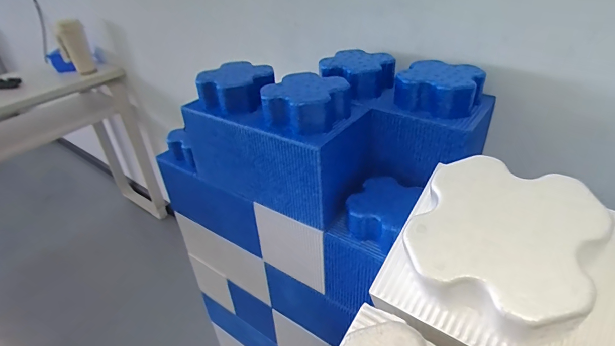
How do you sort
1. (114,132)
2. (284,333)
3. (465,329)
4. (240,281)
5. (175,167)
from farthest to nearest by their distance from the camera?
(114,132) → (240,281) → (284,333) → (175,167) → (465,329)

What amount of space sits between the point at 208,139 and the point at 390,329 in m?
0.49

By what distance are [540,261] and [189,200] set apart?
2.420ft

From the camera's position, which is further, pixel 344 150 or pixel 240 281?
pixel 240 281

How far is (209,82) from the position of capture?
583 mm

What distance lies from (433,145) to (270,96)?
25.5 cm

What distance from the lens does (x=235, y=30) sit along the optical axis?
151.5cm

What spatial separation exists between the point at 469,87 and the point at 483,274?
35.5cm

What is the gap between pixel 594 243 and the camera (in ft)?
0.76

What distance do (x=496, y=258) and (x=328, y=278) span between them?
1.343ft

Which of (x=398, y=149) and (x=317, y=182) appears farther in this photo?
(x=398, y=149)

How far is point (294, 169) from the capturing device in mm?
533

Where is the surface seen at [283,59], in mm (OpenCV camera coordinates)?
(-59, -272, 860)

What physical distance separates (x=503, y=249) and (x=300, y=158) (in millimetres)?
316

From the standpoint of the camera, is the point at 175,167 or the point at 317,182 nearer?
the point at 317,182

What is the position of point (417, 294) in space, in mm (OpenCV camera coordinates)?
(89, 98, 288)

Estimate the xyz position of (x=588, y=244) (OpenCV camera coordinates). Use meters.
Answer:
(0.181, 0.046, 0.230)

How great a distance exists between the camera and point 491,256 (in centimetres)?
23.9

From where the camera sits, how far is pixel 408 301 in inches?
11.35

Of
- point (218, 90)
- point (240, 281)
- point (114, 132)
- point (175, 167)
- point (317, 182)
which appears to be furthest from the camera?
point (114, 132)

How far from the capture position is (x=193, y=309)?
5.974 feet

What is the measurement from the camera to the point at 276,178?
574mm

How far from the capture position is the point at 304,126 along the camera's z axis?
0.50 m
